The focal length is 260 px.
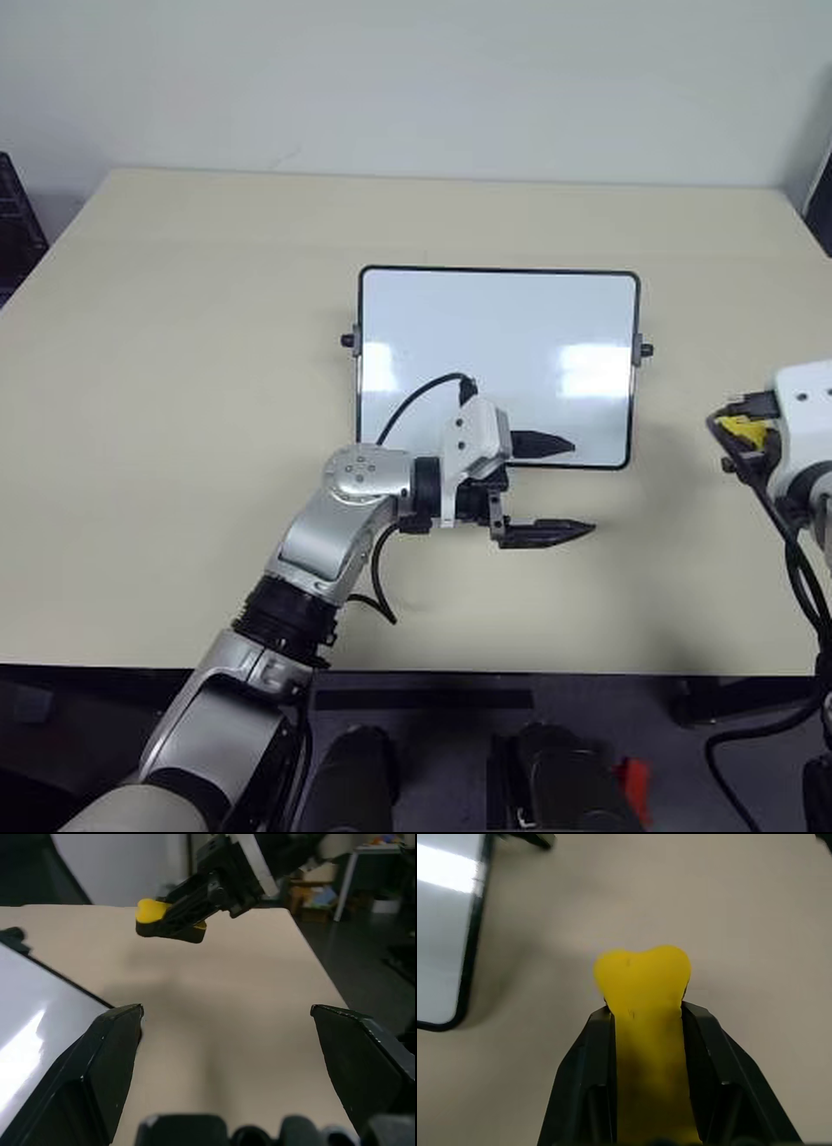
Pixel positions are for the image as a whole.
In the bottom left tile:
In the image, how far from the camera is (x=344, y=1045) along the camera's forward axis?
0.080 metres

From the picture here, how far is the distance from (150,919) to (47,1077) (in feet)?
0.588

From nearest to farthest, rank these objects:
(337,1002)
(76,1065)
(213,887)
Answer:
1. (76,1065)
2. (213,887)
3. (337,1002)

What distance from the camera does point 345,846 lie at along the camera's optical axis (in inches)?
7.02

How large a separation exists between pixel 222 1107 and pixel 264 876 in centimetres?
18.2

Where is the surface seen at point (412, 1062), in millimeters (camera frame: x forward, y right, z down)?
(61, 50, 17)

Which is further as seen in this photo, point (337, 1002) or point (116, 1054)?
point (337, 1002)

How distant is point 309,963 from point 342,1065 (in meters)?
0.325

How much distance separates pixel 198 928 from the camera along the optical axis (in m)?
0.236

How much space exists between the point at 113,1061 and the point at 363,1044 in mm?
70

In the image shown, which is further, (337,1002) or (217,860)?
(337,1002)

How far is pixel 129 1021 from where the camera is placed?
0.088 metres

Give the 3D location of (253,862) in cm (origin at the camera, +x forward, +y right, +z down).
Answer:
(19.1, 3.5, -9.7)

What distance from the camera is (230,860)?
193 mm

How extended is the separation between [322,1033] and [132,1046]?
70mm

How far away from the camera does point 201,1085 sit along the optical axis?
8.48 inches

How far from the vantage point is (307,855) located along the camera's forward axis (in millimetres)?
191

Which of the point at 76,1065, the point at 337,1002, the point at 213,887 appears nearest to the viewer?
the point at 76,1065

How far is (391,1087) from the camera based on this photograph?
0.200 ft

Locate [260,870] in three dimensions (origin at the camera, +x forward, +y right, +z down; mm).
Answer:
(194, 41, -92)

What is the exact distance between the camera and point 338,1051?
0.273 ft
